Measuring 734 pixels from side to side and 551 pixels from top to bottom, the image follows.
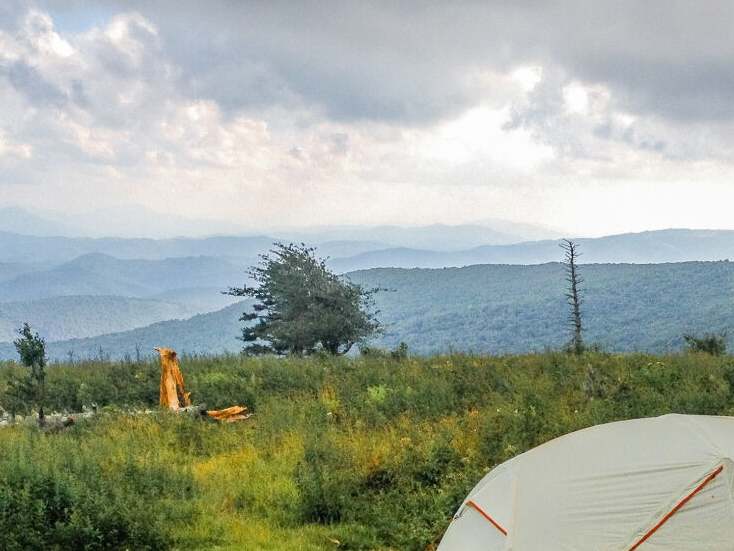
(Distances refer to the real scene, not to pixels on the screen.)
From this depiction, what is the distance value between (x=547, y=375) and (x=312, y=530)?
7687mm

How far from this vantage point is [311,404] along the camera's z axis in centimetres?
1701

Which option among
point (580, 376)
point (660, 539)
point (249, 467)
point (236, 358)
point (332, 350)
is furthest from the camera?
point (332, 350)

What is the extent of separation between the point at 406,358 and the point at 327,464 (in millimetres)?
9941

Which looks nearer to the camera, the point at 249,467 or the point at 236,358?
the point at 249,467

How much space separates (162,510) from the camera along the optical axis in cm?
1121

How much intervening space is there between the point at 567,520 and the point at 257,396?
42.4 ft

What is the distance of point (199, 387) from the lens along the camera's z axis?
20.4m

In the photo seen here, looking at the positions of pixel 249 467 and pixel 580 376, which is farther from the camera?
pixel 580 376

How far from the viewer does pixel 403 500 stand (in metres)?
11.8

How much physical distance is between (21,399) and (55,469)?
30.1 ft

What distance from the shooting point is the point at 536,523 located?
6.99m

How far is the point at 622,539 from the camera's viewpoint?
647 cm

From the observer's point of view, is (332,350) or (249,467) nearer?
(249,467)

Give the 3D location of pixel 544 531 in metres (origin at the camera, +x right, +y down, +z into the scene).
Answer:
(1.45, 2.08, 6.88)

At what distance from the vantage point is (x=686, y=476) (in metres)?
6.60

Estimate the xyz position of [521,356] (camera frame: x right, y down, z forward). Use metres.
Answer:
(3.80, 2.02, 21.31)

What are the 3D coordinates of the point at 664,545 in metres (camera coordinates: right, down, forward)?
(2.26, 2.05, 6.35)

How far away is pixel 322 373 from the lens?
2096 centimetres

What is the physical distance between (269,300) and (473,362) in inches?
1001

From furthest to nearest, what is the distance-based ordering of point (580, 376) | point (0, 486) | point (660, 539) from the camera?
point (580, 376)
point (0, 486)
point (660, 539)

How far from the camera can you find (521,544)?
690 cm

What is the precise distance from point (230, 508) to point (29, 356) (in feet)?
22.1
